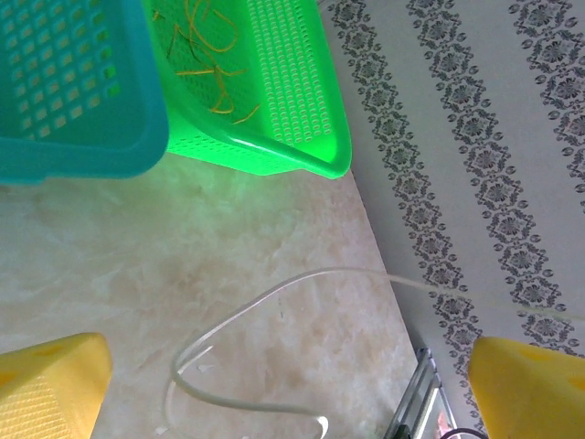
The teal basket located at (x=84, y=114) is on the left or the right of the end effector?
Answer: left
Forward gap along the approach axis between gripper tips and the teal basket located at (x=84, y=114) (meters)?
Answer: 0.125 m
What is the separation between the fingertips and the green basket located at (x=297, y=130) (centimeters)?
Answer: 36.2 cm
